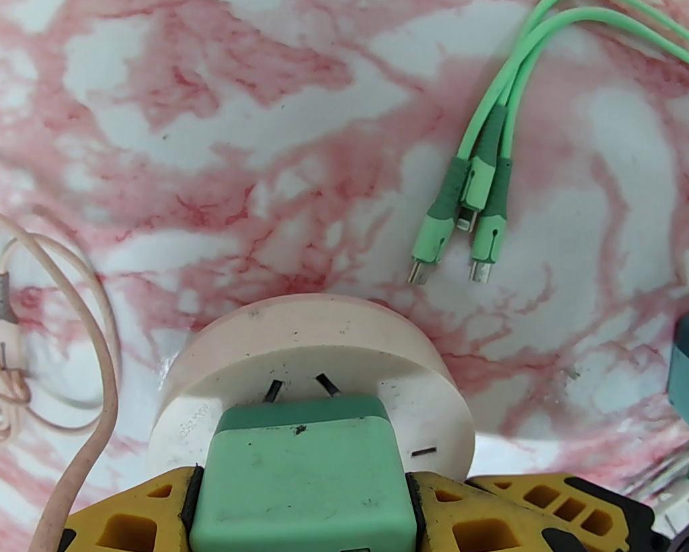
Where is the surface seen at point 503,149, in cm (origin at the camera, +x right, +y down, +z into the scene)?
(4.7, -3.7, 12.4)

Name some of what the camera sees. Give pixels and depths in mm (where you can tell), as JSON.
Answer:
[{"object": "pink marble table", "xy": [156, 91], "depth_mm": 117}, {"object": "round white-pink socket", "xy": [318, 361], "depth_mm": 107}, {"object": "green USB charger plug", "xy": [298, 462], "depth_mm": 82}, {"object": "green three-headed charging cable", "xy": [466, 213]}]

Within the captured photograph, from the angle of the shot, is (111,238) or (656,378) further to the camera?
(656,378)

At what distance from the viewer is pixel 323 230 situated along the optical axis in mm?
134

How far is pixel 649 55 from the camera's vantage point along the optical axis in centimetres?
11.6

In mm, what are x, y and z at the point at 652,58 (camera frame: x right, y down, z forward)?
(112, -76, 116)

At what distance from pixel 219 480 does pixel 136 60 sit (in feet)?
0.38

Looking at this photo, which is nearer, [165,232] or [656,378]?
[165,232]

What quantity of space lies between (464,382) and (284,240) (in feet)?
0.26

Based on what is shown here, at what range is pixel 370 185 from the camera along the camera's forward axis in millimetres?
130

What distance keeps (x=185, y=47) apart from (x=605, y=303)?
164 mm

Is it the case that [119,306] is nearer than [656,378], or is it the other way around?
[119,306]

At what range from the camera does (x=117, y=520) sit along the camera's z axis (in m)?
0.07

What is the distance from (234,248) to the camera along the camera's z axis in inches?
5.29

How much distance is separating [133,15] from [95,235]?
72 millimetres

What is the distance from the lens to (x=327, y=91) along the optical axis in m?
0.12

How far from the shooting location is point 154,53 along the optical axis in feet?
0.37

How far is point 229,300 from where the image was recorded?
140mm
